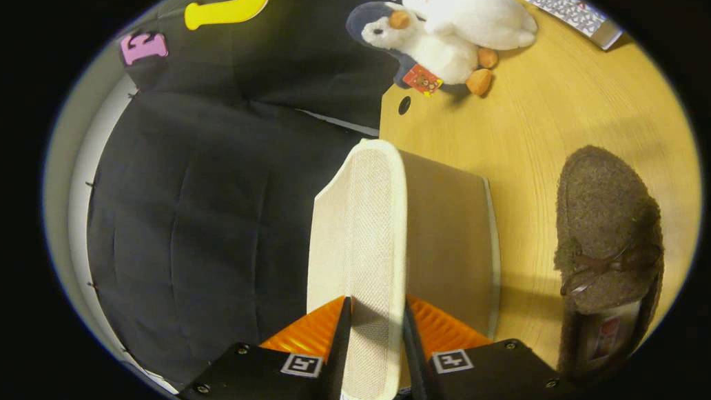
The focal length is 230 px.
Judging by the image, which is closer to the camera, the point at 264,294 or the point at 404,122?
the point at 404,122

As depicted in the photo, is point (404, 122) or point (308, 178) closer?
point (404, 122)

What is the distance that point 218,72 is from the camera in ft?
1.987

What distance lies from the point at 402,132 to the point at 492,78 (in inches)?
11.16

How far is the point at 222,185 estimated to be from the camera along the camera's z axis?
790 mm

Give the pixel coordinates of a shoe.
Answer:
[608, 227]

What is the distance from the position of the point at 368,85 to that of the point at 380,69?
11.1 centimetres

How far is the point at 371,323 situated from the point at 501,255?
0.182 metres

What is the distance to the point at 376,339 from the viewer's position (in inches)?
4.54

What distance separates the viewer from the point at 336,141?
3.111 ft

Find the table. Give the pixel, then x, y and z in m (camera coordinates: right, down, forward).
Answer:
(545, 130), at (0.205, -0.092, 0.171)

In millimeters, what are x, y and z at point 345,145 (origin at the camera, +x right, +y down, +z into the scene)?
(-46, -269, 956)

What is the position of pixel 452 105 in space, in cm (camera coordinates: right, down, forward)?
(16.6, -19.5, 34.1)

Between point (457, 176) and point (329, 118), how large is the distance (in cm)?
89.9

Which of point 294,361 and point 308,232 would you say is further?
point 308,232

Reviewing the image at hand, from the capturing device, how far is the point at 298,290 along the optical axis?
80.8 centimetres

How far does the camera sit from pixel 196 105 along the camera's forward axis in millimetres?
765

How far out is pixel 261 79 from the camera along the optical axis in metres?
0.687

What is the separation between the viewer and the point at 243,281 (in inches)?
29.39

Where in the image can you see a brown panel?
(448, 242)
